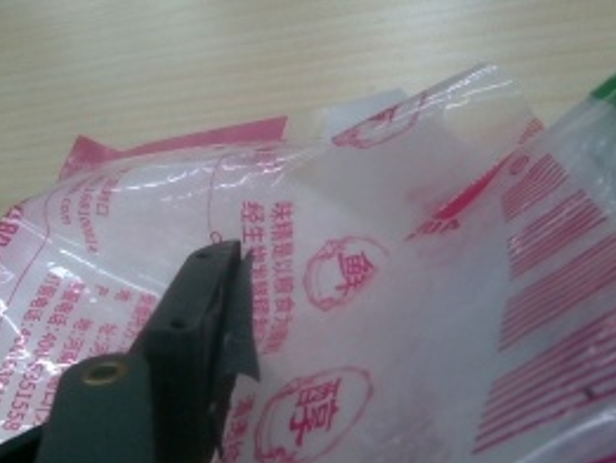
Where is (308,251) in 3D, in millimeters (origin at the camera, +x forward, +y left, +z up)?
(135, 0, -5)

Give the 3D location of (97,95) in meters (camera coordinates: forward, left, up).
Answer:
(0.271, 0.111, 0.072)

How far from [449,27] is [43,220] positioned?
0.592 feet

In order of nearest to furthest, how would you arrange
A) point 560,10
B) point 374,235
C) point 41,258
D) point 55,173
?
point 41,258
point 374,235
point 560,10
point 55,173

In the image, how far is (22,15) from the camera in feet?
1.25

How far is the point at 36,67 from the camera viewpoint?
0.32 m

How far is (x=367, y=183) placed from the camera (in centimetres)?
15.1

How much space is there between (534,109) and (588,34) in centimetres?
4.6

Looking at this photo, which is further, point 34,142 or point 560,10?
point 34,142

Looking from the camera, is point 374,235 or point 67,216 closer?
point 67,216

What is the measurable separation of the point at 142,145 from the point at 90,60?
106 millimetres

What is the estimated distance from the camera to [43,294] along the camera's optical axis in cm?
10.5

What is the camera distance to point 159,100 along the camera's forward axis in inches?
9.86

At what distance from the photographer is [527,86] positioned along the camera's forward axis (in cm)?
18.6

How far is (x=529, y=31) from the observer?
8.01 inches

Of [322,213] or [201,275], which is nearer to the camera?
[201,275]

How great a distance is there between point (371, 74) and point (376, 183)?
0.08 meters

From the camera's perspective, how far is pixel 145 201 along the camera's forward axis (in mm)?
131

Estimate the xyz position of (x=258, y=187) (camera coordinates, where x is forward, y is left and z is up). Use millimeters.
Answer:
(139, 13, 12)

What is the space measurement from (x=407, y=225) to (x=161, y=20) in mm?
233

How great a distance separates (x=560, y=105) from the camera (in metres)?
0.17

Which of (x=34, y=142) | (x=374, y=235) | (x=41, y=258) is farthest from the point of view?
(x=34, y=142)

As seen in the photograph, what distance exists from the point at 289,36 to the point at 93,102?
0.352 ft
